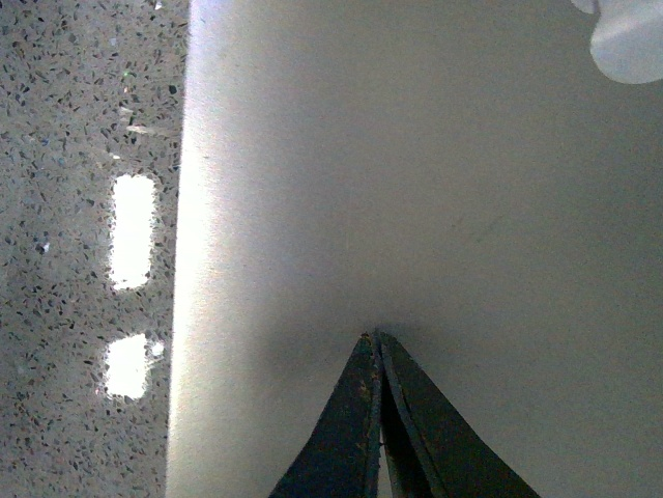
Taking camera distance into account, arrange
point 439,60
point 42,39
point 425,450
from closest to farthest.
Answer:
point 425,450, point 439,60, point 42,39

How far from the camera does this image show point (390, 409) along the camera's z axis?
8.4cm

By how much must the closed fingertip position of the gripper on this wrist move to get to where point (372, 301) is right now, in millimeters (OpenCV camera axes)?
(2, -11, 3)

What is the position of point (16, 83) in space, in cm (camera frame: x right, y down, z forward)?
(-10.0, -5.4, 12.9)

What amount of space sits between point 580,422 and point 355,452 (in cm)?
8.1

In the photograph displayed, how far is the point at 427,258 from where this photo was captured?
0.341ft

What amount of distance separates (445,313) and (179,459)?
0.259ft

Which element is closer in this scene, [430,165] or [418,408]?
[418,408]

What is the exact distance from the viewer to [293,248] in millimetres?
101

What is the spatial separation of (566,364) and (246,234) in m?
0.090

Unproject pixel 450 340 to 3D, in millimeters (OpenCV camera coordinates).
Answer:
(31, 22, 106)

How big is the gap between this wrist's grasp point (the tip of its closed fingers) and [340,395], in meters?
0.026

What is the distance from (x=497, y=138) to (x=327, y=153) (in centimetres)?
4.2

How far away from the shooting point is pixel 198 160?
101 mm

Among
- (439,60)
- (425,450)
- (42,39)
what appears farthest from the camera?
(42,39)

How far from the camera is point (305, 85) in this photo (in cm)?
9.7

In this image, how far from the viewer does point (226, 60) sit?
0.324 ft

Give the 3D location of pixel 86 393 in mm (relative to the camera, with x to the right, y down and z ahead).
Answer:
(-81, 46, 134)

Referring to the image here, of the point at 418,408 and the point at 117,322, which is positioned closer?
the point at 418,408

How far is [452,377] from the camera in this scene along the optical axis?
0.107 metres

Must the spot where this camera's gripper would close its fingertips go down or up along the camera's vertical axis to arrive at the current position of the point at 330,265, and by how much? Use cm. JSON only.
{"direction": "up", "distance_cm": 2.0}

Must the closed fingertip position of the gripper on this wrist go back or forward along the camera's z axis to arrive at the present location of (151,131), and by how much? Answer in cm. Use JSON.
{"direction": "forward", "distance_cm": 2.3}

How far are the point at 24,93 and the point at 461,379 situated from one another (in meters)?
0.157

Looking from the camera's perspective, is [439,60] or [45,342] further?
[45,342]

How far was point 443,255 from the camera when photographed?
0.104 m

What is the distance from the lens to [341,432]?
0.067 meters

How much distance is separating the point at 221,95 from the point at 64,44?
0.224 feet
